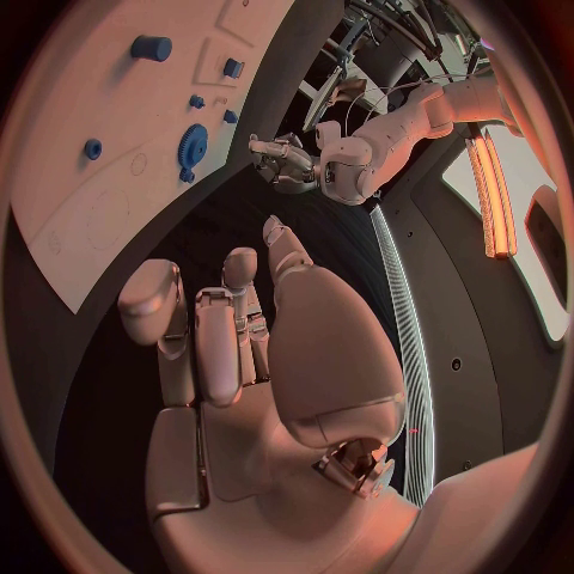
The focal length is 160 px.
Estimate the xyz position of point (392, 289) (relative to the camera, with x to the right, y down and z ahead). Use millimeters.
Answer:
(1276, 28, 1603)

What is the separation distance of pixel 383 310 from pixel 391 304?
0.292 meters

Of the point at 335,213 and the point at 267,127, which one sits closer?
the point at 267,127

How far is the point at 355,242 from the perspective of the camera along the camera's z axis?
5.378 ft

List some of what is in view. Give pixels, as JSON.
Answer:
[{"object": "board", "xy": [85, 179]}]

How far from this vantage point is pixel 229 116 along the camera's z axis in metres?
0.223

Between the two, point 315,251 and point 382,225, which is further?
point 382,225

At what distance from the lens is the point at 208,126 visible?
8.05 inches

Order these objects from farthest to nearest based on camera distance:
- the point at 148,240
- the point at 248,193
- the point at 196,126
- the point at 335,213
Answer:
the point at 335,213 → the point at 248,193 → the point at 148,240 → the point at 196,126

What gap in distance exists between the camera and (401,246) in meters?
1.756

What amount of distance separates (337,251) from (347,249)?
0.191 metres

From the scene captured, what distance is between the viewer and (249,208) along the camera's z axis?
97.6cm

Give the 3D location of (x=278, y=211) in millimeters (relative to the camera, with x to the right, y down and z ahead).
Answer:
(-32, -444, 1124)

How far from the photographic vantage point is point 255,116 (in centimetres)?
33.9

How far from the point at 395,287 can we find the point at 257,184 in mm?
1688

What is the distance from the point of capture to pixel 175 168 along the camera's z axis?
19.2 cm

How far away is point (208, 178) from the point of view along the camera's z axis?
0.326m

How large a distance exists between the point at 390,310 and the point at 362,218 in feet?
4.580
